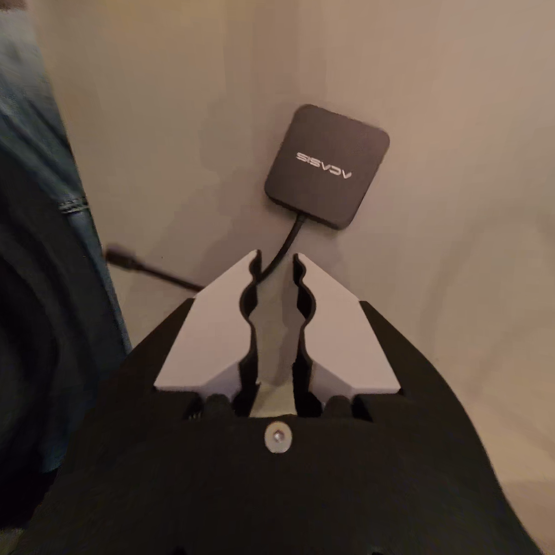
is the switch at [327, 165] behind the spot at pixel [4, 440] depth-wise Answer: No
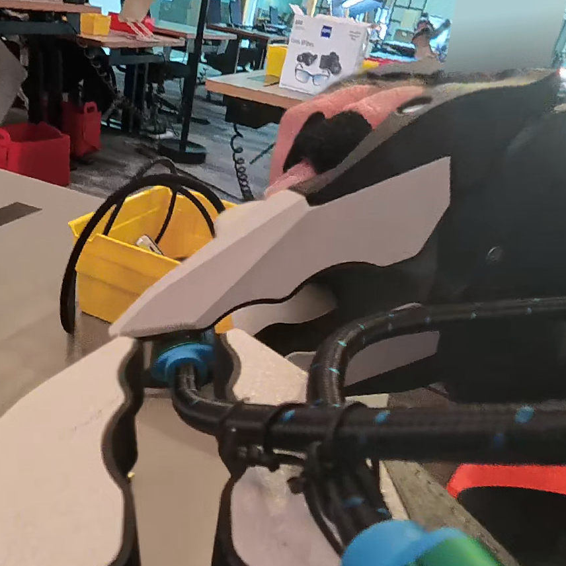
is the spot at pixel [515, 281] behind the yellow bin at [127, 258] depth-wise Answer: No
